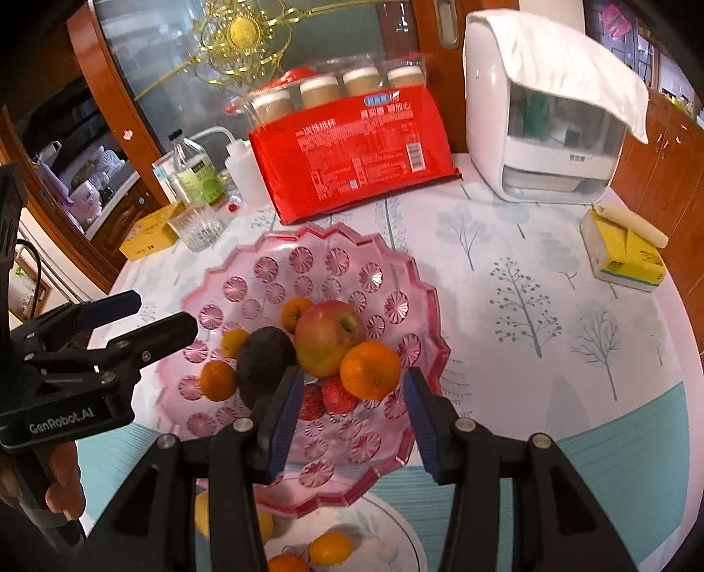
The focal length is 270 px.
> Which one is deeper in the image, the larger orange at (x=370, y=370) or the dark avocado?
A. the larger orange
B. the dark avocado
B
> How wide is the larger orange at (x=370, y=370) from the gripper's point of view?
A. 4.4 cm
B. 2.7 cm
A
